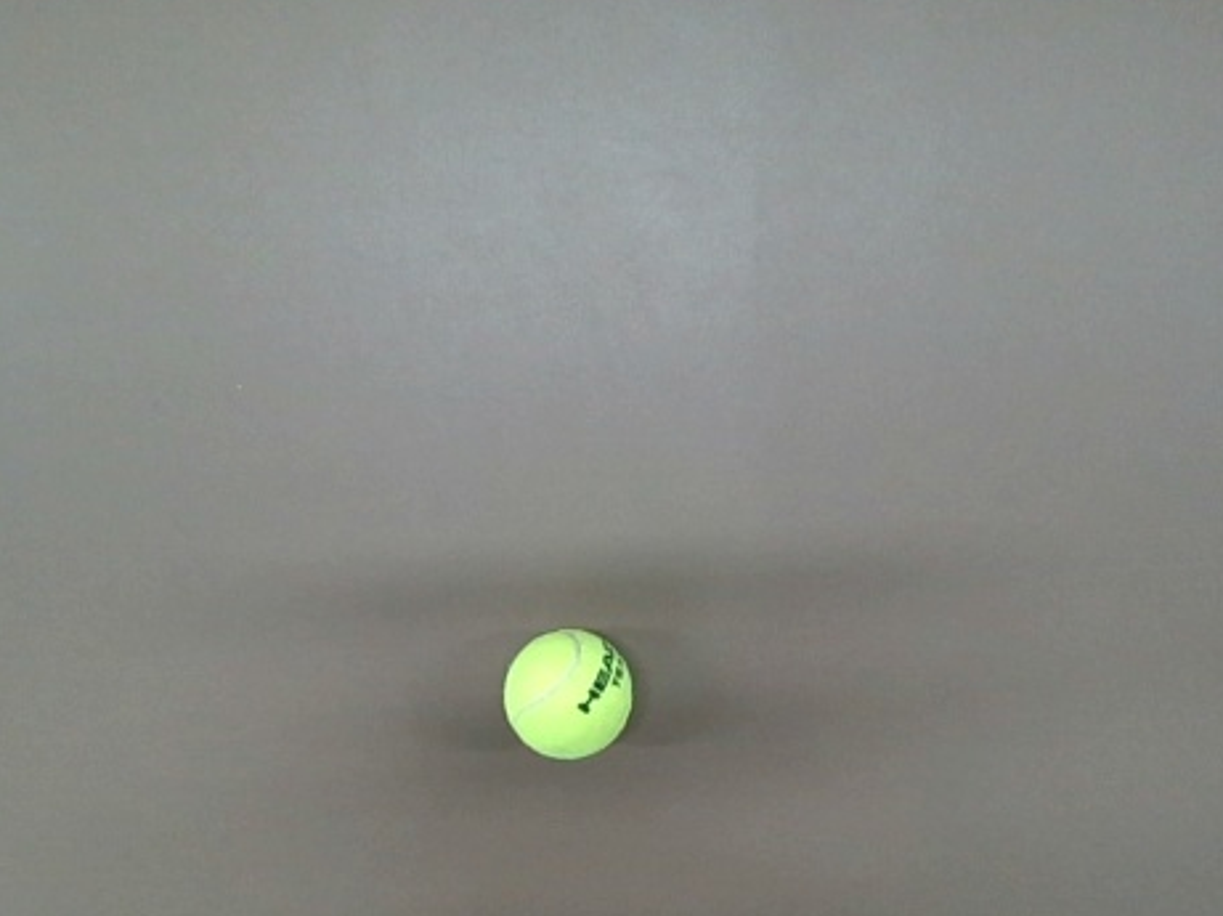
Before I pick it up, is the tennis ball at pixel (x=569, y=696) wider than 1.1in? Answer yes or no.
yes

Need depth of the tennis ball at pixel (x=569, y=696) from the camera. (Unit: inches)
18.9in

